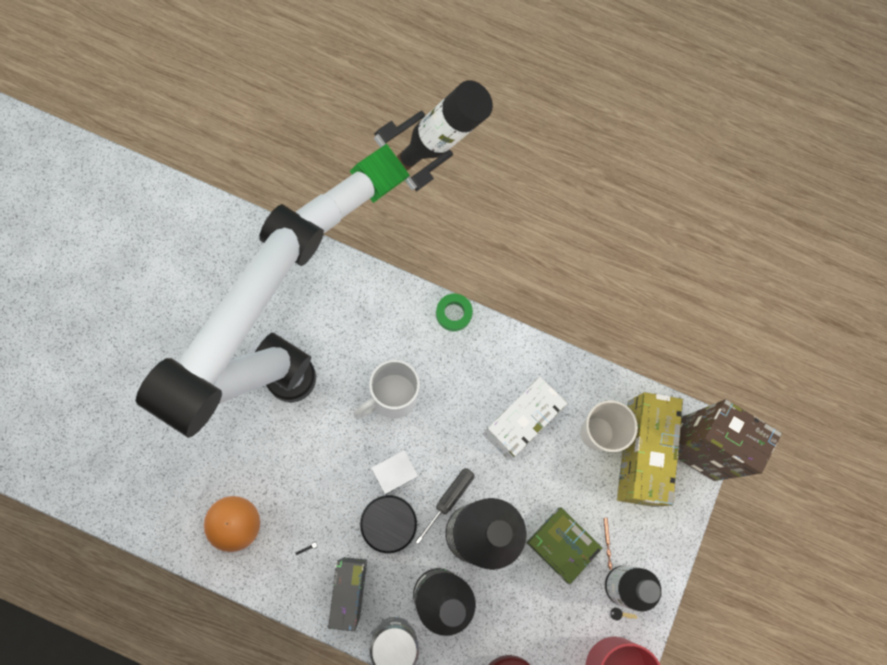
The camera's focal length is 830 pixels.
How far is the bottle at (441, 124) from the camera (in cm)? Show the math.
Real size ≈ 5.8 cm
Edges: (430, 112), (458, 142)
Size in pixels = sqrt((458 - 430)^2 + (142 - 112)^2) = 41 px
Distance = focal length * real size / size in pixels = 830 * 5.8 / 41 = 117.4 cm
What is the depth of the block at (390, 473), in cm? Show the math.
Real size ≈ 5.4 cm
Edges: (379, 480), (410, 463)
Size in pixels = sqrt((410 - 379)^2 + (480 - 463)^2) = 35 px
Distance = focal length * real size / size in pixels = 830 * 5.4 / 35 = 128.1 cm
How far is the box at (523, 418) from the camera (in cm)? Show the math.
Real size ≈ 12.2 cm
Edges: (495, 447), (553, 390)
Size in pixels = sqrt((553 - 495)^2 + (447 - 390)^2) = 81 px
Distance = focal length * real size / size in pixels = 830 * 12.2 / 81 = 125.0 cm
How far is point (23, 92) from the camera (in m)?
2.152
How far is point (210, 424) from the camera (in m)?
1.282
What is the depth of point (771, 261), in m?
2.168
